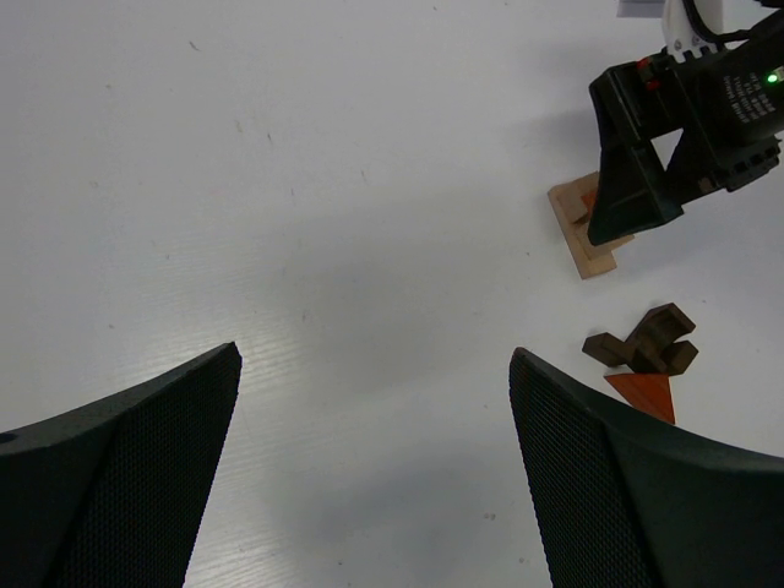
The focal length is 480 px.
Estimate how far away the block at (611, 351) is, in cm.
37.8
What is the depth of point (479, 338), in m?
0.403
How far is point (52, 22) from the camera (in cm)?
39.7
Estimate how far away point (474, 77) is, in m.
0.466
